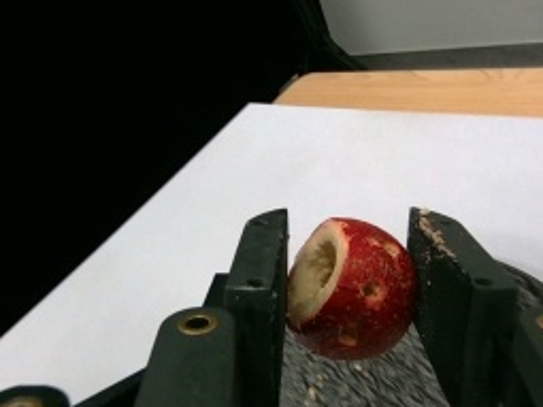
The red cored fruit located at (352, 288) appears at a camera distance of 0.084 m.
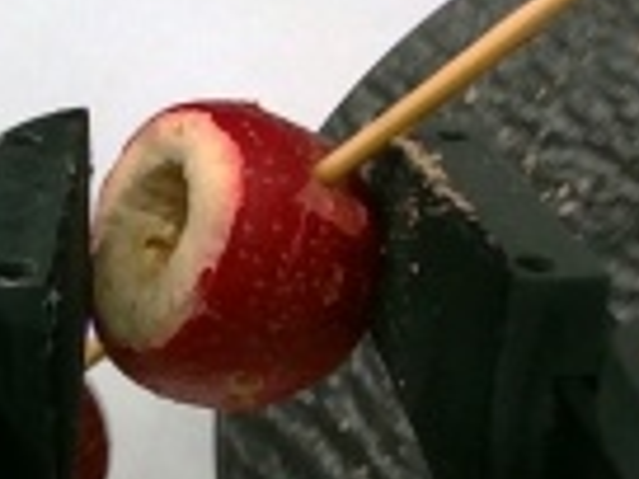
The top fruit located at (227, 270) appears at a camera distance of 0.089 m.
